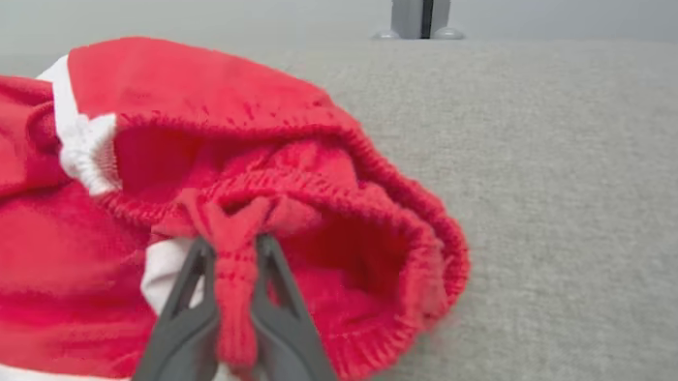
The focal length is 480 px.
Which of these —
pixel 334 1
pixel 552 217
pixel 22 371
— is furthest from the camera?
pixel 334 1

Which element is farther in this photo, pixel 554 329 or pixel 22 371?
pixel 554 329

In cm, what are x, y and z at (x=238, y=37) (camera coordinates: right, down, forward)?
(-13.6, -20.9, 64.5)

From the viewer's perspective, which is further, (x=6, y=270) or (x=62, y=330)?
(x=6, y=270)

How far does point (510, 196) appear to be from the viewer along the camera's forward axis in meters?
0.195

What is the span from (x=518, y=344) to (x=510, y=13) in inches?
20.59

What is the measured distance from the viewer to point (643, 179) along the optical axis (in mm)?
201

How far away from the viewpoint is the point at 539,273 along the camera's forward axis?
16.6cm

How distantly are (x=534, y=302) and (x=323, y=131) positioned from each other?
8.4cm

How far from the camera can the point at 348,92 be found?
0.884 ft

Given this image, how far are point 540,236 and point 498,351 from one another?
2.03 inches

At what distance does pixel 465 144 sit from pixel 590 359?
4.15 inches

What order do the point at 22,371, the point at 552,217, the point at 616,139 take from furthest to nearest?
the point at 616,139 > the point at 552,217 > the point at 22,371

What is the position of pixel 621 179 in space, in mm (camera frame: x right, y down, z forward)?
(104, -4, 201)

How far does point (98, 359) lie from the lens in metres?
0.132

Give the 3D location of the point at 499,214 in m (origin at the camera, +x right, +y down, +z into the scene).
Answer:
(0.057, 0.009, 0.188)

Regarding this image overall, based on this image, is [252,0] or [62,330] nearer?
[62,330]

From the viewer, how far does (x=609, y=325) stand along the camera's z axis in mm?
151

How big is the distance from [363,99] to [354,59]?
5.7 cm

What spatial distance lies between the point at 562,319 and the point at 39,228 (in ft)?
0.635

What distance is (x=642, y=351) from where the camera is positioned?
14.5cm

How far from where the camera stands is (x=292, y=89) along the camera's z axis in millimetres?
162

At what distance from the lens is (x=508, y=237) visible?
179 mm
